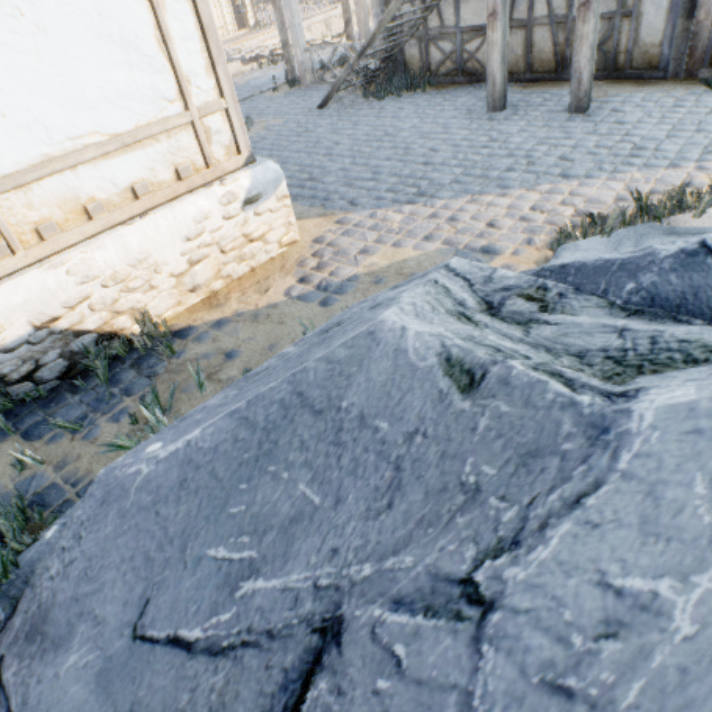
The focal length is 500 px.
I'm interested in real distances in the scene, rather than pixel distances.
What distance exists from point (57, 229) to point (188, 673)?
3868mm

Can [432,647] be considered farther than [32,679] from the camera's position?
No

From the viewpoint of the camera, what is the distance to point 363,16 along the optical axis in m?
14.0

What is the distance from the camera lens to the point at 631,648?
124 cm

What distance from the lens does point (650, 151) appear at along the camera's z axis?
6.26m

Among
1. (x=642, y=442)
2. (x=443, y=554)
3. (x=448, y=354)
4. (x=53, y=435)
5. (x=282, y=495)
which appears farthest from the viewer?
(x=53, y=435)

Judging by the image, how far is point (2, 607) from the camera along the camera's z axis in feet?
8.80

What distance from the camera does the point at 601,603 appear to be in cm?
130

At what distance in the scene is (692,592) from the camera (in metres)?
1.24

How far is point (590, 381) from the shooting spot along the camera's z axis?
5.30 feet

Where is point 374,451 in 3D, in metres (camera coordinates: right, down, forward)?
(0.06, 0.31, 1.68)

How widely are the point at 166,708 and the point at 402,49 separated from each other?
12.2 m

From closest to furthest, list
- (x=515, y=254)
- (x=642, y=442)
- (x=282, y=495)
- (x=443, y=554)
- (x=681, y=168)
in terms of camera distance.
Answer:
(x=642, y=442)
(x=443, y=554)
(x=282, y=495)
(x=515, y=254)
(x=681, y=168)

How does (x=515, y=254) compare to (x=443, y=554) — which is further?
(x=515, y=254)

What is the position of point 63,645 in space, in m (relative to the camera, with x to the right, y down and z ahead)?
(-1.20, 1.18, 2.08)

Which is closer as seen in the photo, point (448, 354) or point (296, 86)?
point (448, 354)

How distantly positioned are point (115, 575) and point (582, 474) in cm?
178

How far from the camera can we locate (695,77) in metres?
8.16

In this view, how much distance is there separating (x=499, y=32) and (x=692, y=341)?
794 cm

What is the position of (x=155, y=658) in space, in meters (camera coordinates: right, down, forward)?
(-0.74, 1.10, 1.87)

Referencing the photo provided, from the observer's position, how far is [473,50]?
9934mm

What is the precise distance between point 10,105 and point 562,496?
463cm

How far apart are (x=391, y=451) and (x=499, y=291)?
3.38 ft
